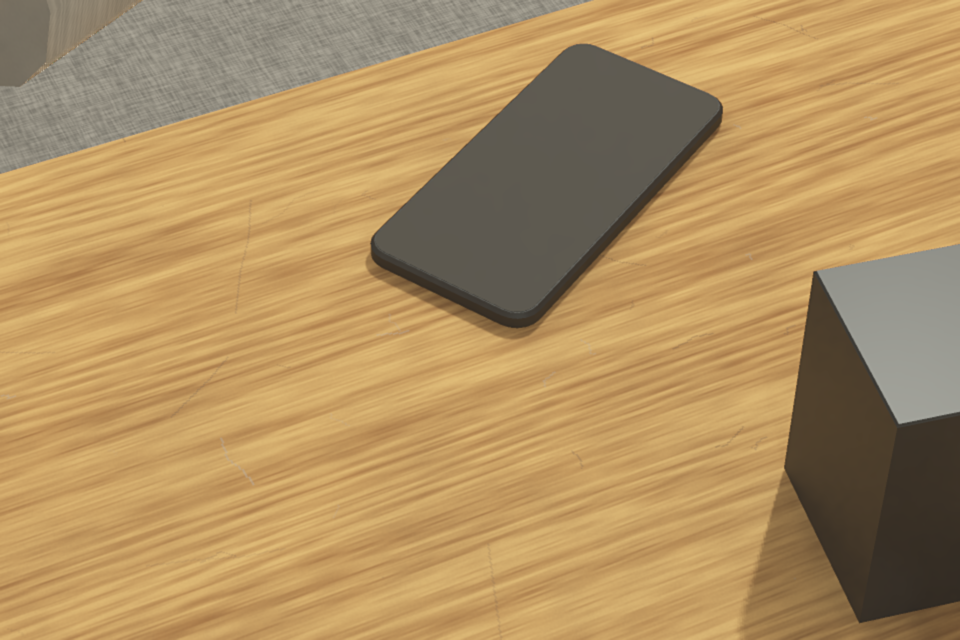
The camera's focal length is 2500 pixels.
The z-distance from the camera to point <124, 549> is 84.9 cm.
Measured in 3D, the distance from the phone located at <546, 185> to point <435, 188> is 4.3 cm.
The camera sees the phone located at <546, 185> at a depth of 97.2 cm.
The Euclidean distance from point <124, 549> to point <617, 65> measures 30.9 cm.
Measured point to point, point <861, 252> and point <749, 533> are 15.2 cm apart.
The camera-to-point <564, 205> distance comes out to 96.4 cm.
